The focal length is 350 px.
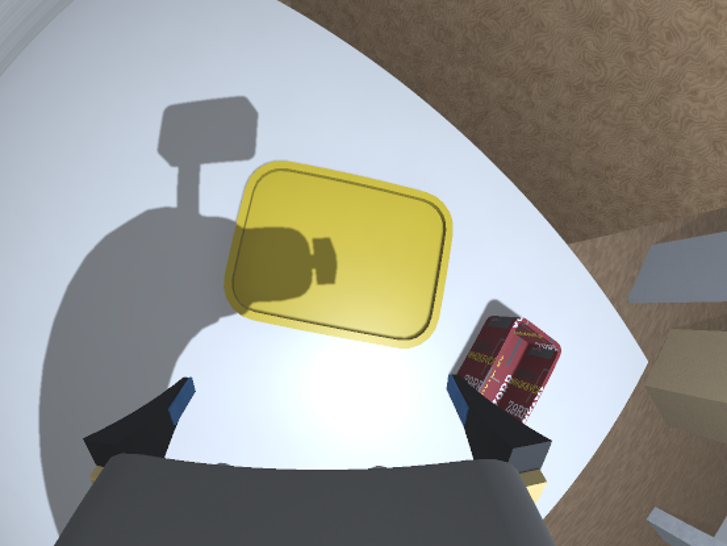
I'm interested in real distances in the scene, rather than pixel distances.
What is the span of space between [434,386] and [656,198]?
2.003ft

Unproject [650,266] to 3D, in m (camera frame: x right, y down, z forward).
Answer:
(1.481, -0.050, 1.416)

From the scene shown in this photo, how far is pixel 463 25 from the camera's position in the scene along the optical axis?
22.20 inches

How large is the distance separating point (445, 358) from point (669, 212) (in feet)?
1.98

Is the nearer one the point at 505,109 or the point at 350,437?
the point at 350,437

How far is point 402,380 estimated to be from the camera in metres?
0.33

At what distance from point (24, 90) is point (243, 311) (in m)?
0.47

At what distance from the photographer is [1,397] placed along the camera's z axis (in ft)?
0.83

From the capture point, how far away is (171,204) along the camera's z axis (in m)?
0.31

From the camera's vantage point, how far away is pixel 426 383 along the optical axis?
33.3 cm

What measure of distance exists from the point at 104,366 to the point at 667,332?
2.36 metres

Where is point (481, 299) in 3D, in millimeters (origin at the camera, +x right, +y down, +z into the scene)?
(121, 26, 349)

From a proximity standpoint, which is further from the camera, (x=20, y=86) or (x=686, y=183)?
(x=686, y=183)

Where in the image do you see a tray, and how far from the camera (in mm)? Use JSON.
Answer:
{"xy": [339, 255], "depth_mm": 327}

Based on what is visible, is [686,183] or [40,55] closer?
[40,55]

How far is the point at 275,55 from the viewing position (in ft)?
1.11

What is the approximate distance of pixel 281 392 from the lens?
1.022 ft

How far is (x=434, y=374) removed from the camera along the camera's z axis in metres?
0.34

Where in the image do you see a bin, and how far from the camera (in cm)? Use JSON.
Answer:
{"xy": [514, 367], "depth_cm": 34.6}
